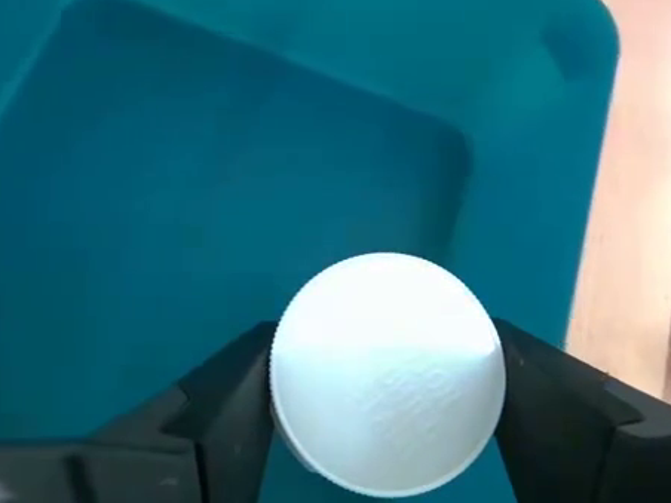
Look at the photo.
| z offset the blue bin located at column 144, row 195 from the spot at pixel column 552, row 388 | 3.8 inches |
| depth offset the spot at pixel column 140, row 383 relative to the spot at pixel column 601, row 129 | 1.0 inches |
| deeper of the spot at pixel column 508, row 48 and the spot at pixel column 316, row 76 | the spot at pixel column 316, row 76 |
| straight-line distance the blue bin located at column 144, row 195 to the spot at pixel column 313, row 493 | 4.6 inches |
| the spot at pixel column 30, row 158 observed depth | 6.5 inches |
| depth to the spot at pixel column 313, row 493 | 6.1 inches |
